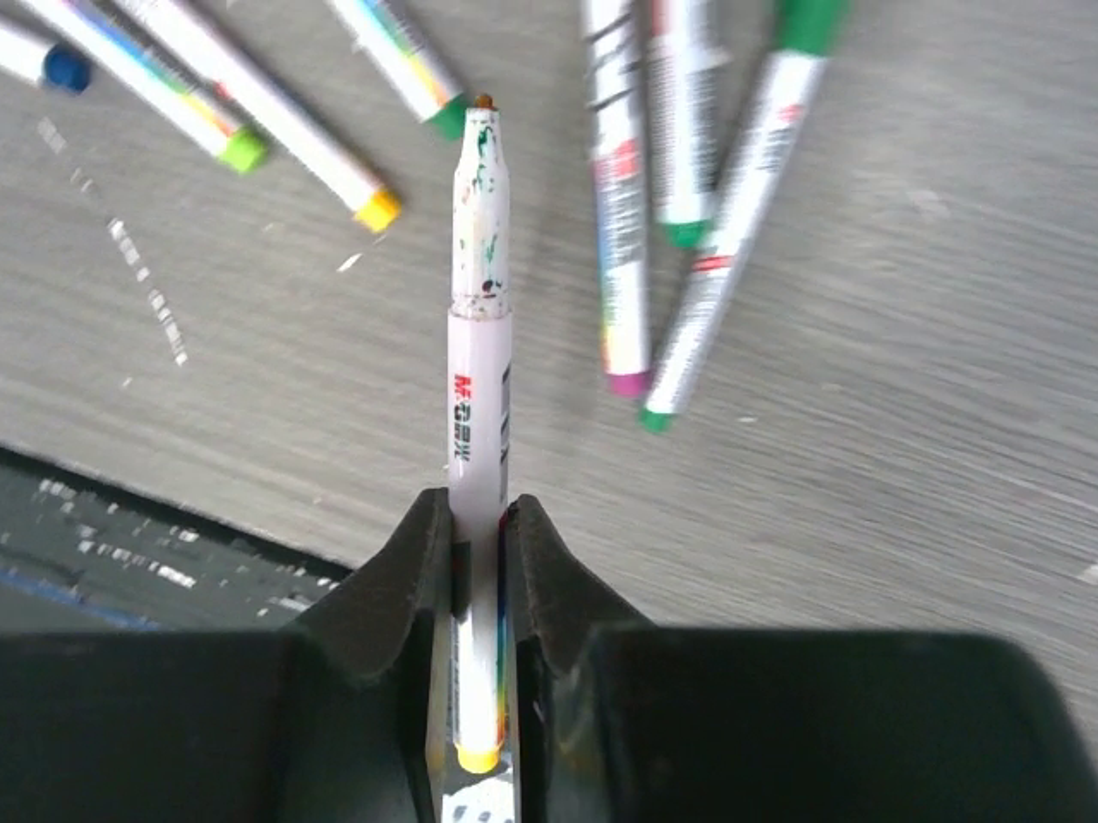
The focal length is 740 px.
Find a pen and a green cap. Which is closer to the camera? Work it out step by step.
Pen: pixel (477, 330), depth ~ 11.6 cm
Green cap: pixel (246, 150), depth ~ 19.5 cm
Compare the depths: 11.6 < 19.5
Answer: pen
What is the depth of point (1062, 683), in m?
0.233
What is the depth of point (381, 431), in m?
0.241
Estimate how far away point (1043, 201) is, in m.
0.170
